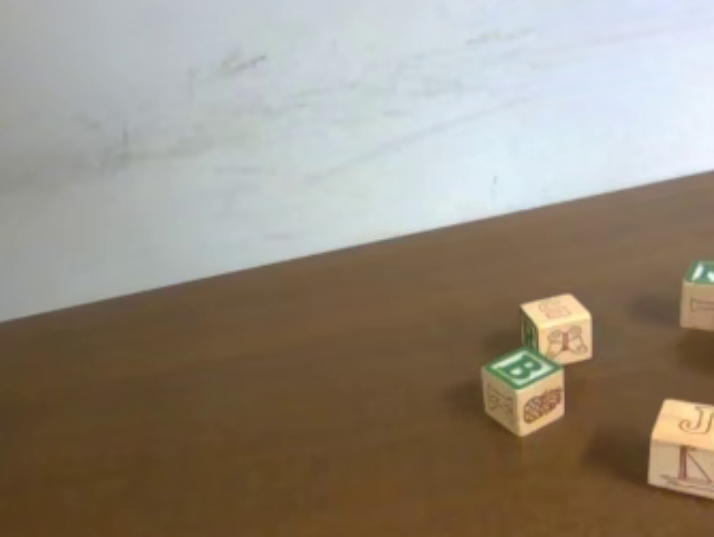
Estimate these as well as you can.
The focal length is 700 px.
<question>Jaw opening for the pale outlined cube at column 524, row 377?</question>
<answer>That'd be about 4.2 centimetres.</answer>
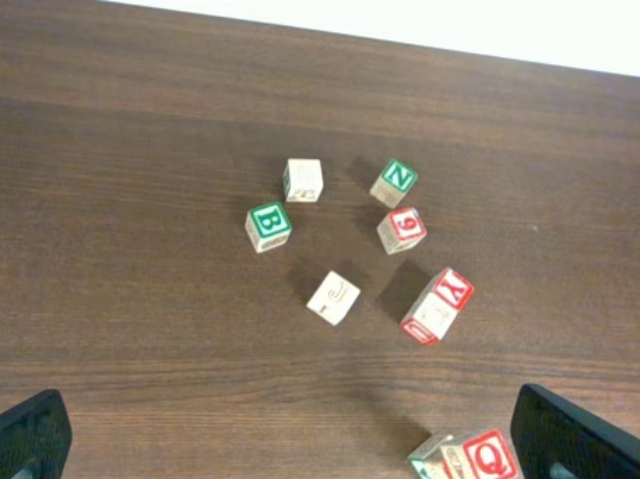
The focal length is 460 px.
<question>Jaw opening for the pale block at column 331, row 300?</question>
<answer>That'd be about 2.9 centimetres.</answer>
